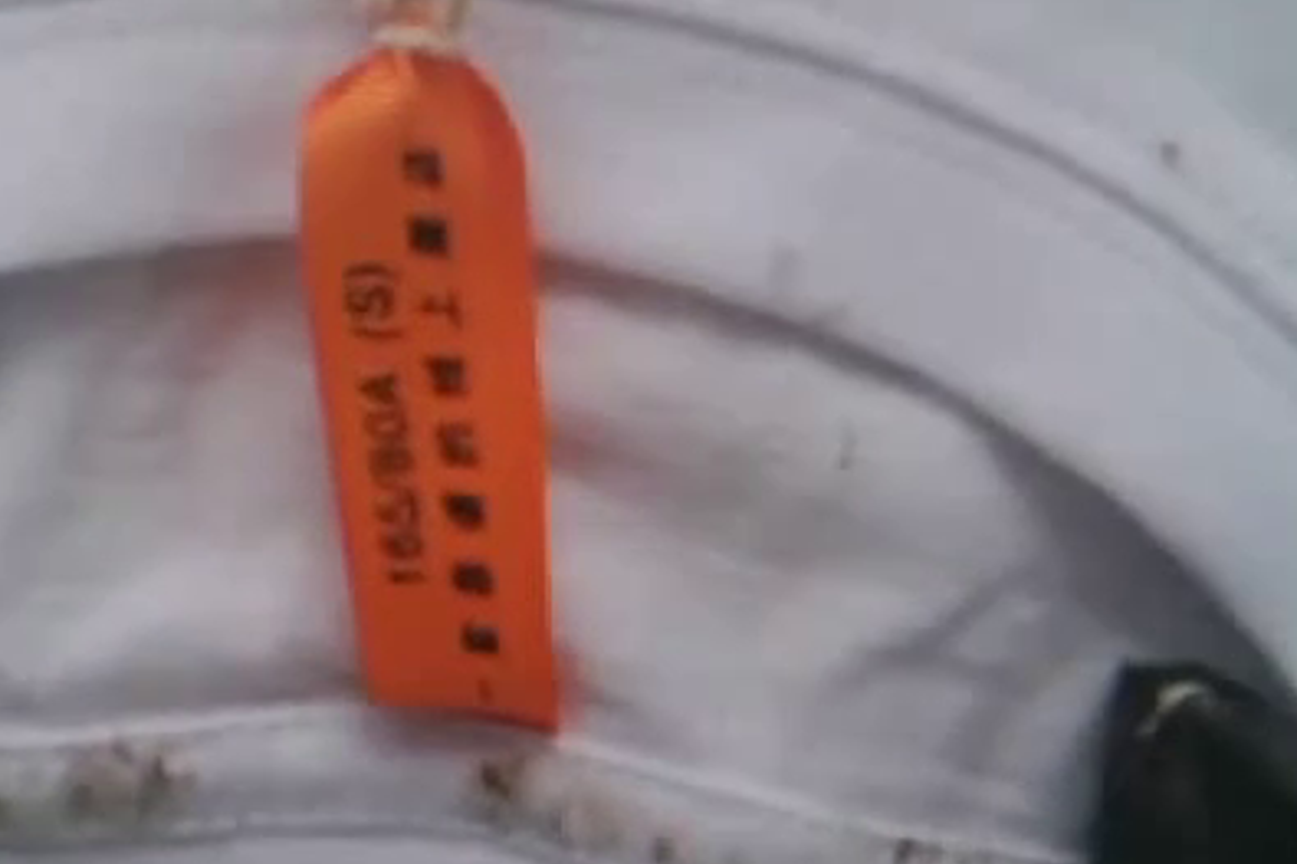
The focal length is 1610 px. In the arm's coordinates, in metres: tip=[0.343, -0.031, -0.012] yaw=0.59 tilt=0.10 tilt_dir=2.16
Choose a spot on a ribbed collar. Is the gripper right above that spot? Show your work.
Ribbed collar: at (481, 806)
Going straight down, the gripper lands at: (461, 783)
Gap right in the image ≈ 0.002 m
Gap up in the image ≈ -0.001 m
Image right, in the arm's axes = (cos(yaw), sin(yaw)) = (cos(0.59), sin(0.59)) = (0.831, 0.556)
Image up, in the arm's axes = (-sin(yaw), cos(yaw)) = (-0.556, 0.831)
Move = gap right * image right + gap up * image up = 0.002 * (0.831, 0.556) + (-0.001) * (-0.556, 0.831) = (0.002, 0.000) m
Target = tip + move = (0.343, -0.031) + (0.002, 0.000) = (0.345, -0.031) m
Distance to move = sqrt(0.002^2 + 0.000^2) = 0.002 m
Lined up (within 0.02 m)? 0.002 < 0.02, so yes
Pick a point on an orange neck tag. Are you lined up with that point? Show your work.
Orange neck tag: at (438, 389)
Going straight down, the gripper lands at: (461, 783)
Gap right in the image ≈ -0.002 m
Gap up in the image ≈ 0.033 m
Image right, in the arm's axes = (cos(yaw), sin(yaw)) = (cos(0.59), sin(0.59)) = (0.831, 0.556)
Image up, in the arm's axes = (-sin(yaw), cos(yaw)) = (-0.556, 0.831)
Move = gap right * image right + gap up * image up = -0.002 * (0.831, 0.556) + 0.033 * (-0.556, 0.831) = (-0.020, 0.026) m
Target = tip + move = (0.343, -0.031) + (-0.020, 0.026) = (0.323, -0.005) m
Distance to move = sqrt((-0.020)^2 + 0.026^2) = 0.033 m
Lined up (within 0.02 m)? 0.033 >= 0.02, so no
